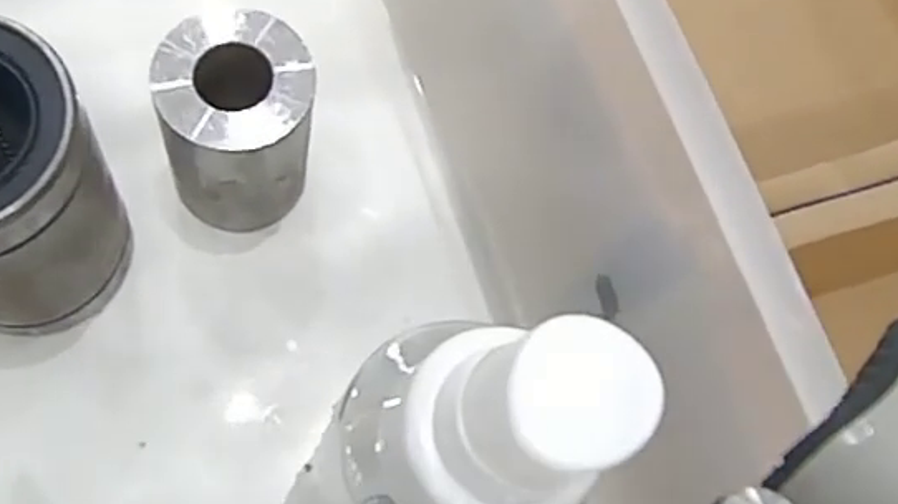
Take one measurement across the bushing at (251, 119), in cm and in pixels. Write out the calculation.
Real size ≈ 3.4 cm
Edge pixels: (163, 134), (313, 109)
Size in the image = sqrt((313 - 163)^2 + (134 - 109)^2) = 152 px
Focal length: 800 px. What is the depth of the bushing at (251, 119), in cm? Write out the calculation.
Distance = focal length * real size / size in the image = 800 * 3.4 / 152 = 17.9 cm
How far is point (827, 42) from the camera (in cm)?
25.8
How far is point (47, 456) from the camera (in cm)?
20.1
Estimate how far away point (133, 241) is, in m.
0.219
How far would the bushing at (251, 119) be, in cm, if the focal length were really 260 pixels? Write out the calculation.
Distance = focal length * real size / size in the image = 260 * 3.4 / 152 = 5.8 cm
